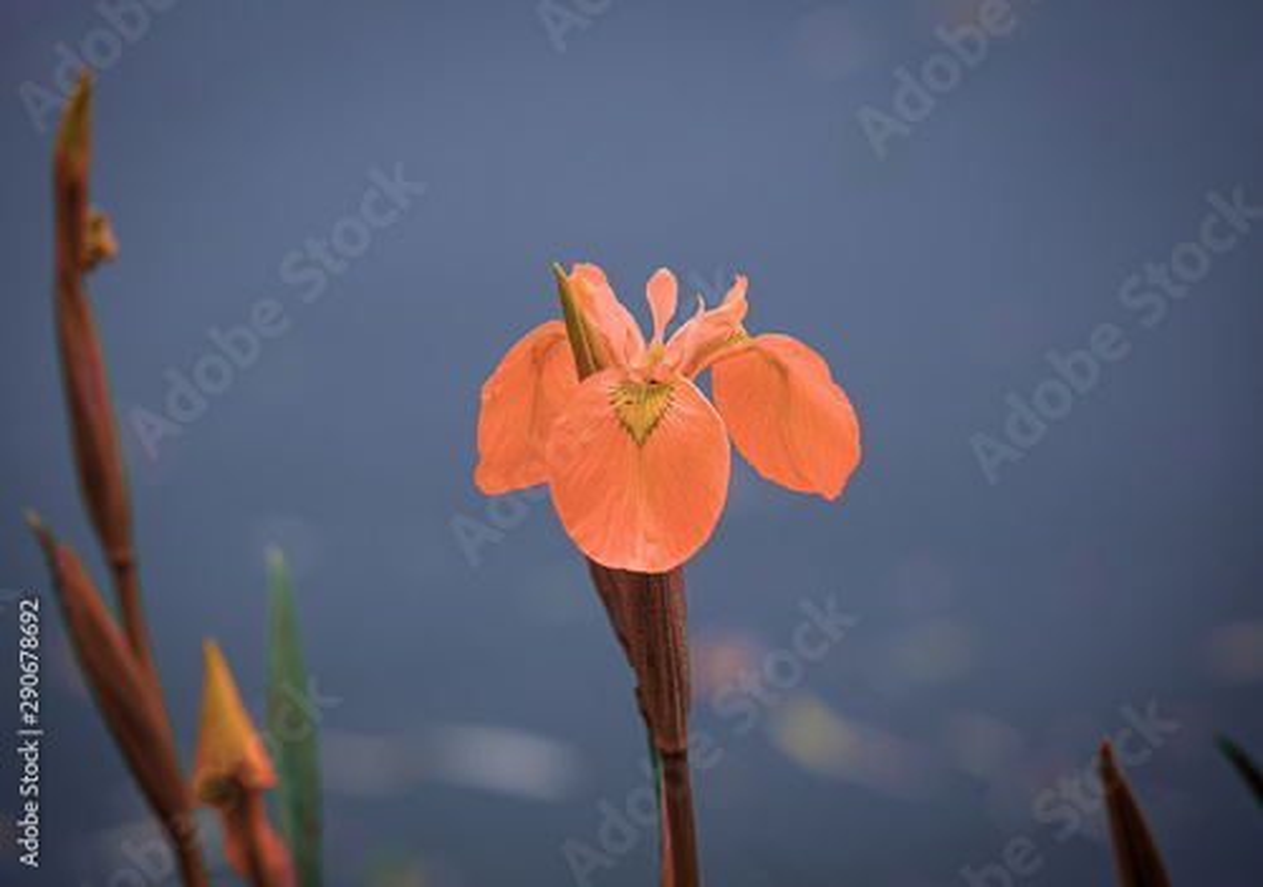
The point at (673,486) — depth, in centimeters?
22.3 centimeters, roughly.
So which is further, the orange petal tip at (226,736) or the point at (289,724)?
The point at (289,724) lies farther out.
Please report the distance between the lens and the brown bud sheath at (89,357). In centimeters, please.
I'd estimate 22.3 centimeters.
What is the distance between the brown bud sheath at (89,357) and the orange petal tip at (226,736), measured point to point, in centimeters?
Roughly 8.6 centimeters.
What is the distance between the camera and the orange iris flower, in centimeters?
Somewhere near 23.1 centimeters.
